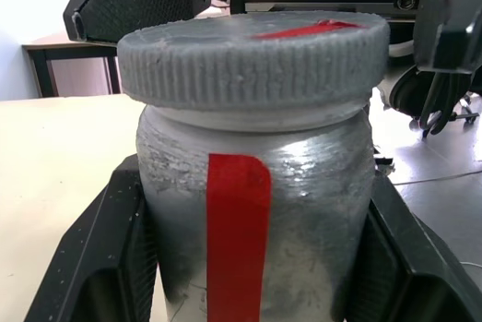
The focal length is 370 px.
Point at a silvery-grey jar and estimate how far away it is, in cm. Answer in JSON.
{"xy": [236, 220], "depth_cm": 6.0}
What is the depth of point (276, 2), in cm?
13.4
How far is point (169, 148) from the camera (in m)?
0.06
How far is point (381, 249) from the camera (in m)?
0.06
